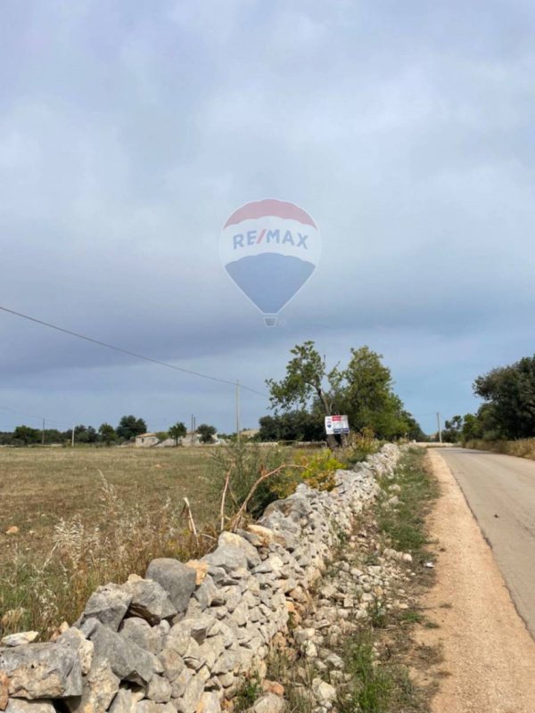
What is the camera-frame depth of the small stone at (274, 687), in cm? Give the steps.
Edges: (261, 686), (284, 691)
Actual size across the view ~ 18.2 cm
Size in pixels = sqrt((284 - 261)**2 + (691 - 686)**2) = 24 px
Focal length ~ 550 px
Distance = focal length * actual size / size in pixels = 550 * 18.2 / 24 = 417.1 cm
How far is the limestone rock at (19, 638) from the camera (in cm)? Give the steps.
Edges: (0, 642), (38, 635)
Actual size across the view ~ 21.5 cm
Size in pixels = sqrt((38 - 0)**2 + (642 - 635)**2) = 39 px
Distance = focal length * actual size / size in pixels = 550 * 21.5 / 39 = 303.2 cm
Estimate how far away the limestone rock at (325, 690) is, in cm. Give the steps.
Edges: (323, 680), (323, 705)
Actual size across the view ~ 19.2 cm
Size in pixels = 705 - 680 = 25 px
Distance = focal length * actual size / size in pixels = 550 * 19.2 / 25 = 422.4 cm
